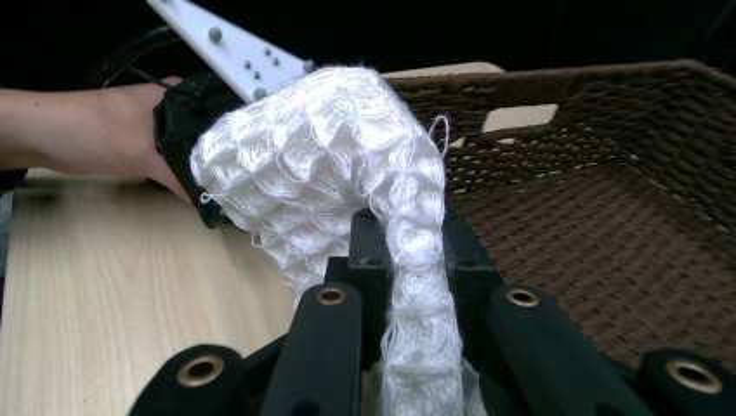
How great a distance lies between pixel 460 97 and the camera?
0.270m

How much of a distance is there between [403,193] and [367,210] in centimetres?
1.6

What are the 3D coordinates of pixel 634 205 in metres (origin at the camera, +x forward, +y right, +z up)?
(0.367, 0.262, 0.003)

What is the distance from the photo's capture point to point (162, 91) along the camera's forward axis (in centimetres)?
24.9

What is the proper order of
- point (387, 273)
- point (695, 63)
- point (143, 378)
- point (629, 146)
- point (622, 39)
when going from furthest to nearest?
point (622, 39) > point (629, 146) > point (695, 63) > point (143, 378) > point (387, 273)

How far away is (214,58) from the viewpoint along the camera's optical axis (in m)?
0.198

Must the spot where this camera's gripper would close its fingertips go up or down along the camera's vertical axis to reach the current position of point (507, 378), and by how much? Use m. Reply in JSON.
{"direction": "down", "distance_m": 0.021}

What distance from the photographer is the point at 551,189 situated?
36.8cm

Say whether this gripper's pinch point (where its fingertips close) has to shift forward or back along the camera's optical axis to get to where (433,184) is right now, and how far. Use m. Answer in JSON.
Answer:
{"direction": "back", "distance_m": 0.024}

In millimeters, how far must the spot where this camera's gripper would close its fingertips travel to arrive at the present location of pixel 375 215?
21

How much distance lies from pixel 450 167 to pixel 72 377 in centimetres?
28.8

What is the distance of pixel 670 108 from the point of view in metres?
0.368

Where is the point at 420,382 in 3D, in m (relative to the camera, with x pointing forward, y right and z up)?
(0.071, 0.010, -0.033)

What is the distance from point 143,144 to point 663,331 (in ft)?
1.247

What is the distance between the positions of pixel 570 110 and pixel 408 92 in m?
0.165

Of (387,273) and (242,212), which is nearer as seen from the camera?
(387,273)

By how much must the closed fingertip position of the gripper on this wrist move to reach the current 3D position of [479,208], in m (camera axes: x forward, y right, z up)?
(0.224, 0.091, 0.006)

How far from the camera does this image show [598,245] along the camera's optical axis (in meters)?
0.322

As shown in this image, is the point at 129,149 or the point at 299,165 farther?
the point at 129,149

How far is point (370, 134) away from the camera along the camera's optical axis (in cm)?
9.1

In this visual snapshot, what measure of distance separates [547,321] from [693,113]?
1.373 ft

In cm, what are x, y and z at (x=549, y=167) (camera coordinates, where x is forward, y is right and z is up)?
(37.5, 18.1, 4.1)

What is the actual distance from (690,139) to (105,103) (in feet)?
1.621

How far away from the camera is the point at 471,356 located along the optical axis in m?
0.078

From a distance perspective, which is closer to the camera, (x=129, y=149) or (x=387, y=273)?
(x=387, y=273)

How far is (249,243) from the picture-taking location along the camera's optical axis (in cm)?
28.7

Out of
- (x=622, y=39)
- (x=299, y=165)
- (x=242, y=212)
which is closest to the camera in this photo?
(x=299, y=165)
